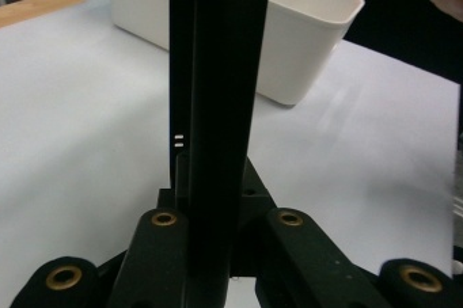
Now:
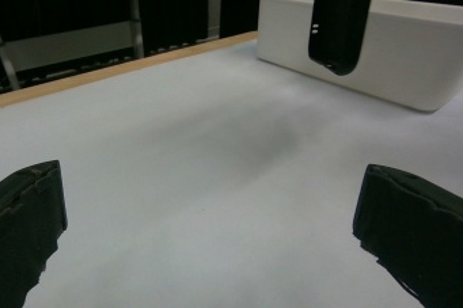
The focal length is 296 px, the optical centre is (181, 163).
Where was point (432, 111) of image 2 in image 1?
[292, 106]
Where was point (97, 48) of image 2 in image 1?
out of view
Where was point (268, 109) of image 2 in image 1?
[119, 114]
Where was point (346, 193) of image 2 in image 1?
hidden
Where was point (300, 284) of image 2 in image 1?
out of view
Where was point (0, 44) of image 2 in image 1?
out of view
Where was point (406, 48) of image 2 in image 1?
[268, 36]
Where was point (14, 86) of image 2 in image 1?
out of view
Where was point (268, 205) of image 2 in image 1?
hidden
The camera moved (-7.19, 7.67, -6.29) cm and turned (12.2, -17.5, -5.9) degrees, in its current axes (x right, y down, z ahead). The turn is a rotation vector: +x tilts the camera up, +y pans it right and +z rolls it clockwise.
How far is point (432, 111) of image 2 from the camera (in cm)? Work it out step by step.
Same point in image 1: (292, 106)
Lens distortion: small
Without the rotation = (292, 106) rotated by (-12.2, 17.5, 5.9) degrees = (413, 184)
Shift in y = 184 - 111 = 73 px
Pixels from centre = 184 - 163 = 21 px
Depth = (focal length * move down - pixels from centre * move ahead) / shift = (296 * 7.67 - 21 * (-6.29)) / 73 = (2270.32 - (-132.09)) / 73 = 2402.41 / 73 = 32.9 cm
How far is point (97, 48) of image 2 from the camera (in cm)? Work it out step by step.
Same point in image 1: out of view, so can't triangulate
Depth by eye ~ 170.7 cm
